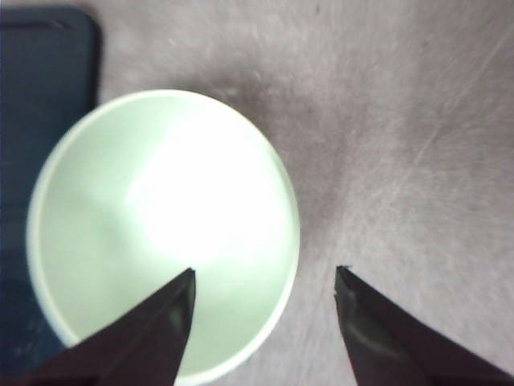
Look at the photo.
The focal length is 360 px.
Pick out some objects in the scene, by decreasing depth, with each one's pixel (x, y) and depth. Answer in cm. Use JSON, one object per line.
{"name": "dark blue tray", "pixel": [49, 56], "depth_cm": 24.4}
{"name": "light green bowl", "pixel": [147, 187], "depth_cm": 23.2}

